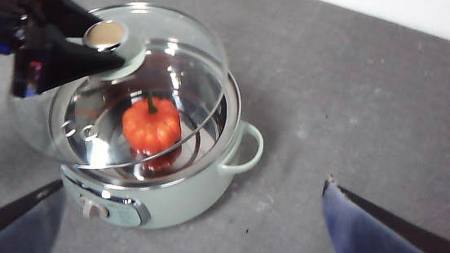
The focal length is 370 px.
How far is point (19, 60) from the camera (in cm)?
33.8
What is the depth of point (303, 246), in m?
0.483
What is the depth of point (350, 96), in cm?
62.9
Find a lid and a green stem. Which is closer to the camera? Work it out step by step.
Lid: at (174, 73), depth ≈ 52.9 cm
Green stem: at (152, 109), depth ≈ 47.5 cm
Comparison: 47.5 < 52.9
Answer: green stem
